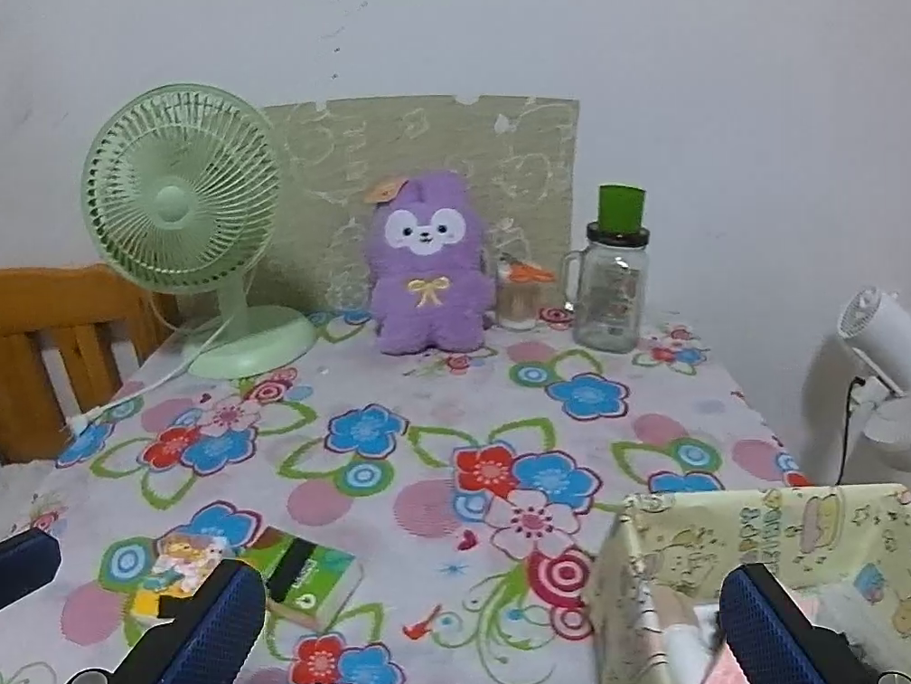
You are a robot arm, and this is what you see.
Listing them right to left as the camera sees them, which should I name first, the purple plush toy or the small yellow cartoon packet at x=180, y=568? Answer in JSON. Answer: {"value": "the purple plush toy"}
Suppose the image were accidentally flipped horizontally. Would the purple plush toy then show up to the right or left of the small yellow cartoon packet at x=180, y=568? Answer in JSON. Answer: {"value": "left"}
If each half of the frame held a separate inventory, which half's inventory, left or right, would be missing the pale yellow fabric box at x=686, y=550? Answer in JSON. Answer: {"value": "left"}
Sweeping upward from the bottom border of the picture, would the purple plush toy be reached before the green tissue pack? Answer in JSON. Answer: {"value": "no"}
